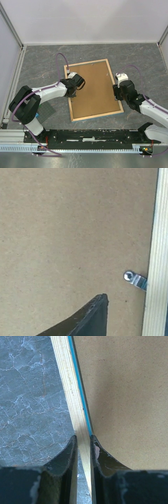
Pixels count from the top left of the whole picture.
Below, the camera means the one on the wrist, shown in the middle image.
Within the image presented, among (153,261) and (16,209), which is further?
(16,209)

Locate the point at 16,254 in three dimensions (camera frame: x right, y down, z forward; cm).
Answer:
(-4.6, 0.2, 21.9)

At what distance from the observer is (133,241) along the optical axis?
200mm

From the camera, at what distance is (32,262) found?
0.216m

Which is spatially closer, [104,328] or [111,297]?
[104,328]

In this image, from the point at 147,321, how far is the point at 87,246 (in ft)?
0.222

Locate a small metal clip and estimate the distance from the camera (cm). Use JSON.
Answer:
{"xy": [135, 279], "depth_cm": 19.7}

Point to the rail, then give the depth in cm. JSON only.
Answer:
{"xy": [165, 221], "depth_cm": 19.2}

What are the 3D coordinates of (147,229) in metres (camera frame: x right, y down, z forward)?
(0.045, -0.016, 0.198)

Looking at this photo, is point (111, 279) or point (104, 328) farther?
point (111, 279)

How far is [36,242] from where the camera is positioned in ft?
0.711

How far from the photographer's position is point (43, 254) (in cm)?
21.5

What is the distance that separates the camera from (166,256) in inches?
7.53

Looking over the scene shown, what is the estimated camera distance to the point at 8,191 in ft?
0.729

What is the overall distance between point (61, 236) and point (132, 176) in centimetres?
6.6

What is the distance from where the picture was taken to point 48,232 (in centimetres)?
21.5

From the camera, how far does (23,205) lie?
22.0cm

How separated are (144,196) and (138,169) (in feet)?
0.066

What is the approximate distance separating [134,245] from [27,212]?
80 mm
